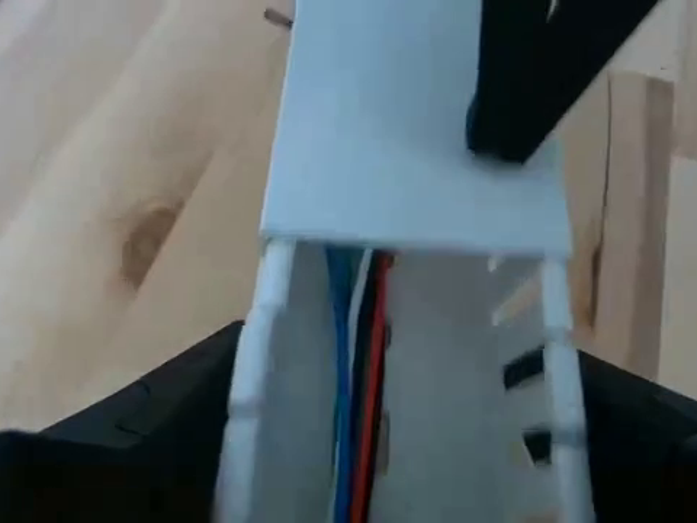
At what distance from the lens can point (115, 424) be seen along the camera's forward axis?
0.198 feet

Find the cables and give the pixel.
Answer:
(357, 379)

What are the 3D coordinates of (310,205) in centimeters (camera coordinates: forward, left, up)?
(8.6, 0.7, 1.0)

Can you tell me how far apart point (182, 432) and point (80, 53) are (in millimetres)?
154

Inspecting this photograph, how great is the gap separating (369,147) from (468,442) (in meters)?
0.068

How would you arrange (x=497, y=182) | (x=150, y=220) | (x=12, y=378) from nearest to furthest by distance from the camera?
(x=497, y=182) < (x=12, y=378) < (x=150, y=220)

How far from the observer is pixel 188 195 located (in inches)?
5.44

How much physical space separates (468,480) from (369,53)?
95 mm

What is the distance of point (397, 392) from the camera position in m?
0.111

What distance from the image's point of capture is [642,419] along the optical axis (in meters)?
0.066

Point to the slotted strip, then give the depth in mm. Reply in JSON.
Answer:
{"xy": [446, 385], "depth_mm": 110}

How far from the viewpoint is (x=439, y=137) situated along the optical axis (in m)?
0.091

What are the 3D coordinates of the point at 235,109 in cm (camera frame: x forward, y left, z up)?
(15.3, 3.7, 5.0)

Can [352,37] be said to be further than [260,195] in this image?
No

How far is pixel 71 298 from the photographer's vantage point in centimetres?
12.3

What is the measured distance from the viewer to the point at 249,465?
73 mm

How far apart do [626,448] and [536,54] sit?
0.199 feet

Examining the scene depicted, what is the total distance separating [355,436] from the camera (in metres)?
0.106
